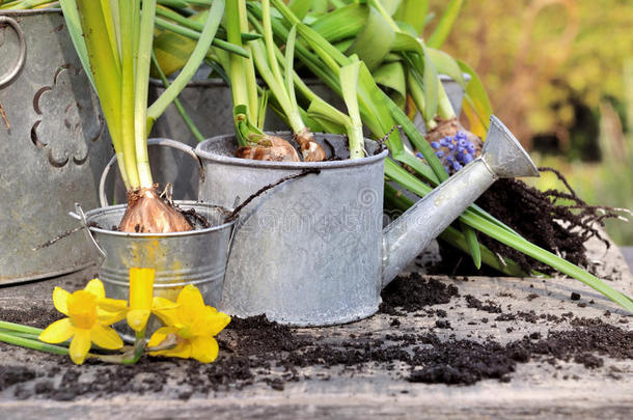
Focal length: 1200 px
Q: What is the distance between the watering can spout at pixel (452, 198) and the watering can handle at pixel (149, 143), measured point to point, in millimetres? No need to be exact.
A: 213
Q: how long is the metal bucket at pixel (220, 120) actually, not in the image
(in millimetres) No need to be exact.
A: 254
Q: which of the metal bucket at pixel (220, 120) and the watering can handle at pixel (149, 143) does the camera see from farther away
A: metal bucket
